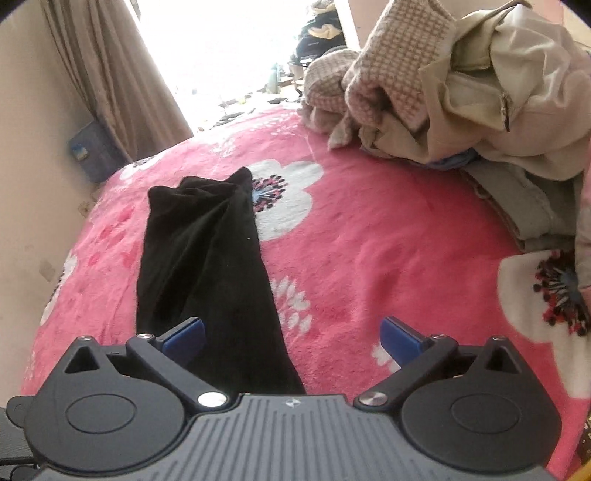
camera depth of the spot at x=165, y=175 ... 0.669 m.
3D dist the spot at x=257, y=372 to the spot at x=132, y=100 ... 1.856 m.
Distance (the spot at x=258, y=75, the spot at x=220, y=100) ... 0.561 m.
